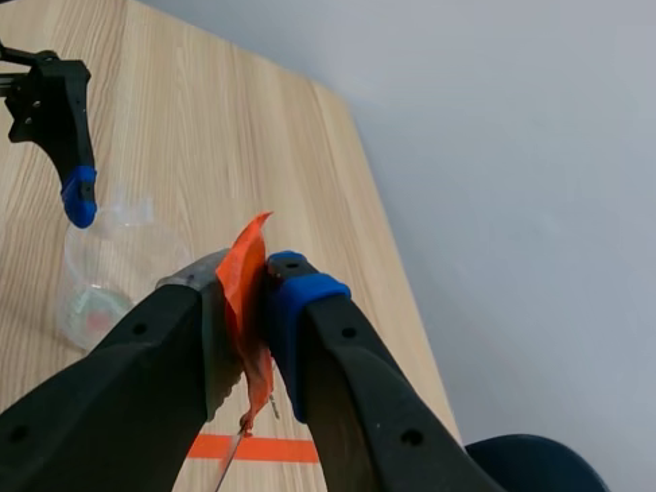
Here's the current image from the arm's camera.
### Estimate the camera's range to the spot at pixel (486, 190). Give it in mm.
955 mm

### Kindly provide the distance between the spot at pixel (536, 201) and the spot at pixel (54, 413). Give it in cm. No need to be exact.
96 cm

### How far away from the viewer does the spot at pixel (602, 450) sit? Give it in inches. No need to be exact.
45 in

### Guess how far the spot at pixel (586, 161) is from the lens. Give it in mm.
872 mm

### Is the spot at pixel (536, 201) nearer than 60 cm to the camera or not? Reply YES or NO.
NO

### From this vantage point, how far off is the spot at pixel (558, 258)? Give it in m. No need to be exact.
0.97 m

